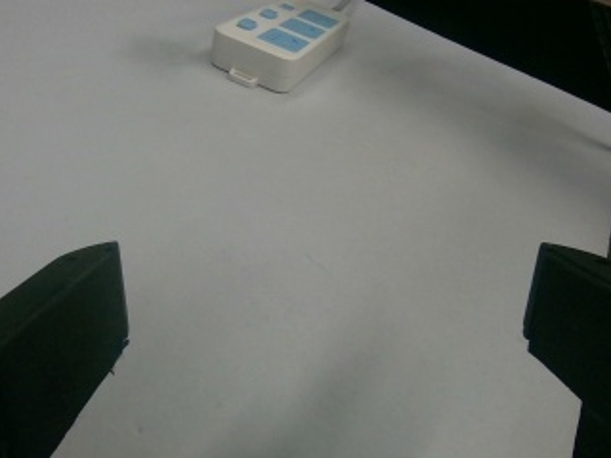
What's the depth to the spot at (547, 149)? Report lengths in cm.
Approx. 38.5 cm

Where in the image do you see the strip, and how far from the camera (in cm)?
(283, 37), 33.2 cm

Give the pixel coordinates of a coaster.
I don't see the coaster anywhere in the frame.

